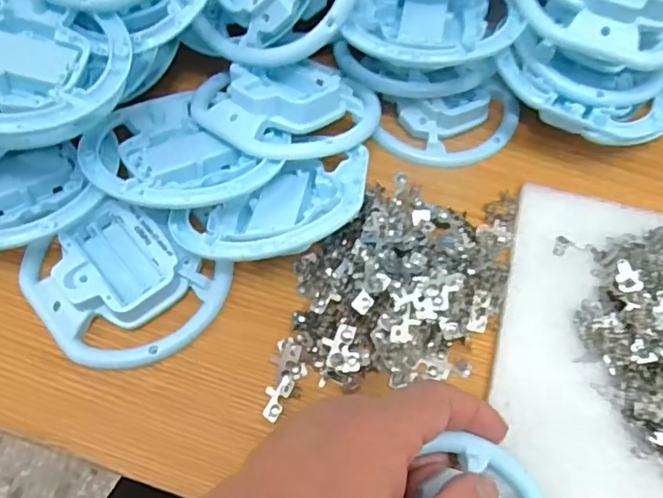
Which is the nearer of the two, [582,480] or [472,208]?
[582,480]

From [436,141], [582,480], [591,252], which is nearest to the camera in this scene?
[582,480]

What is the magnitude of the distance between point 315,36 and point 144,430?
0.710 feet

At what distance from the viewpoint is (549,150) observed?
35.8 cm

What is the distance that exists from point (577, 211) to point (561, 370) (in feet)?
0.311

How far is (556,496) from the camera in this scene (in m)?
0.258

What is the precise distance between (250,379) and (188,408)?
0.031 metres

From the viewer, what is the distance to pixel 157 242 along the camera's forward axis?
29.0 centimetres

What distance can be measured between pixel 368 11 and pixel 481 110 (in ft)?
0.290

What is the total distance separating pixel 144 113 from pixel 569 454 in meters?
0.283

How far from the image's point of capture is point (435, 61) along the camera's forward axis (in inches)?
11.82

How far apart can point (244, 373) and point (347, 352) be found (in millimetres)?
51

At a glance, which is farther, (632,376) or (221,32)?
(221,32)

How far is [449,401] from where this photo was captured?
0.236 m

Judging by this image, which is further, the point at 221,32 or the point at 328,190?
the point at 221,32

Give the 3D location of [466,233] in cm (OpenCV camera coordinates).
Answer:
(7.3, -0.8, 31.6)

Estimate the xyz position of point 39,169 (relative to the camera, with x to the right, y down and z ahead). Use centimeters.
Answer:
(-15.7, -4.3, 31.4)

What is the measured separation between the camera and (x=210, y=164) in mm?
305

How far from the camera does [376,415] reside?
0.689 feet

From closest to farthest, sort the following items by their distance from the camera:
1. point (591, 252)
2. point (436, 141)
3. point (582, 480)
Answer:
point (582, 480), point (591, 252), point (436, 141)

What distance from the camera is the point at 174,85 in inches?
14.30

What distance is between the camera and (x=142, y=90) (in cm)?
33.5

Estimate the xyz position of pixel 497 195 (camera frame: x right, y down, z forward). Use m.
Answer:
(0.096, -0.031, 0.335)
